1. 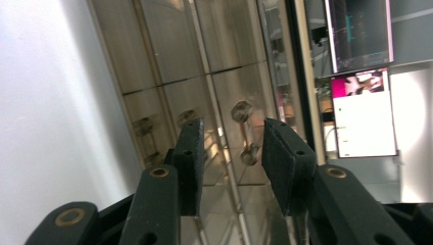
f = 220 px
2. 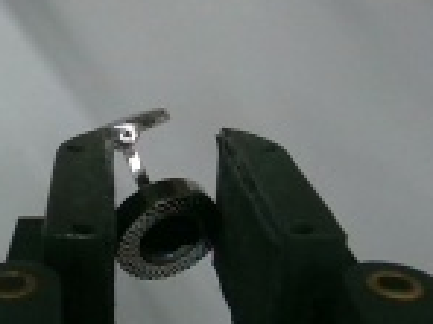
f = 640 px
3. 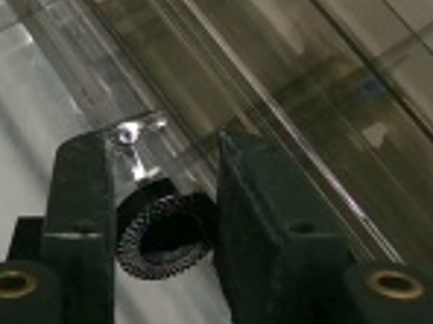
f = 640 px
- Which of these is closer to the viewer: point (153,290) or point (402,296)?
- Going with point (402,296).
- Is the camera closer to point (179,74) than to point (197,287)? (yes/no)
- yes
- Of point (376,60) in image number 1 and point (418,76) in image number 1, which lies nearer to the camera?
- Point (376,60) in image number 1, by the look of it.
